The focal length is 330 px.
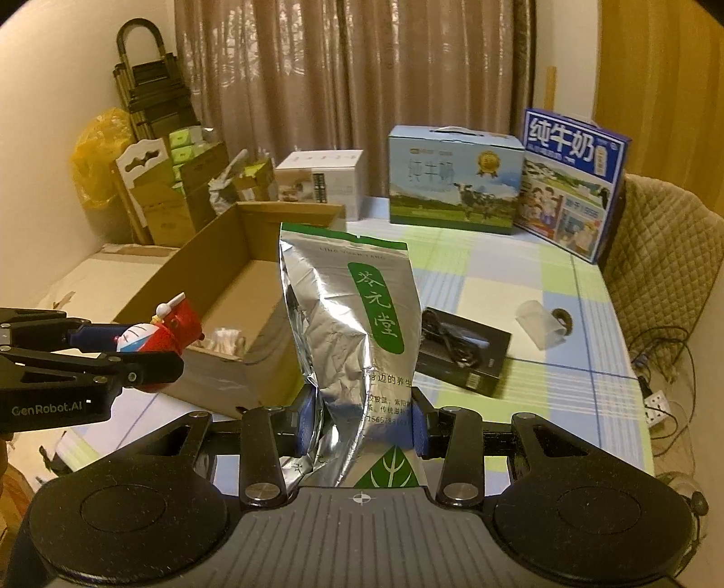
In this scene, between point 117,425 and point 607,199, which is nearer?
point 117,425

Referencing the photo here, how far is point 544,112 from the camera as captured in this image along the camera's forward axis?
0.524 m

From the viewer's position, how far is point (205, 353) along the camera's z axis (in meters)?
0.299

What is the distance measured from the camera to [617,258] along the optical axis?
64.2 cm

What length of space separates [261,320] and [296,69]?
1.482 meters

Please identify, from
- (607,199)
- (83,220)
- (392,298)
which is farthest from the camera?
(83,220)

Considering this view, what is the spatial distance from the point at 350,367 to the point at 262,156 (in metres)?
1.903

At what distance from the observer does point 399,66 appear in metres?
1.220

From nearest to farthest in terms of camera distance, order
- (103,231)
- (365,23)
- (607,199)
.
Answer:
(607,199), (365,23), (103,231)

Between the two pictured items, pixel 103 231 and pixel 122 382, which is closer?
pixel 122 382

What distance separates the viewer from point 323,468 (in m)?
0.111

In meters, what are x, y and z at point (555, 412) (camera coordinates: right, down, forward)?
(0.249, 0.127, 0.371)

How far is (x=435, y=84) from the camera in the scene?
4.176 feet

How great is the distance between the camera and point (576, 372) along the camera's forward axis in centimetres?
41.3

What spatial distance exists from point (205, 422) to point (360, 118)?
1662 millimetres

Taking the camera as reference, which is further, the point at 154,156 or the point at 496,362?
the point at 154,156

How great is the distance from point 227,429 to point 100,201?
1734 mm

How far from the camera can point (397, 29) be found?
1.089m

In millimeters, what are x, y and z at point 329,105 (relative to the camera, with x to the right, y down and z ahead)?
(-161, -1033, 1443)

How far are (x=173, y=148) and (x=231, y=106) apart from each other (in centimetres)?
49.1

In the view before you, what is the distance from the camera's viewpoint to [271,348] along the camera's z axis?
345 millimetres

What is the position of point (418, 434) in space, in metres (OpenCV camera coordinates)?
(0.019, 0.040, 0.105)

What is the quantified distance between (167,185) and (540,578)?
1409 mm
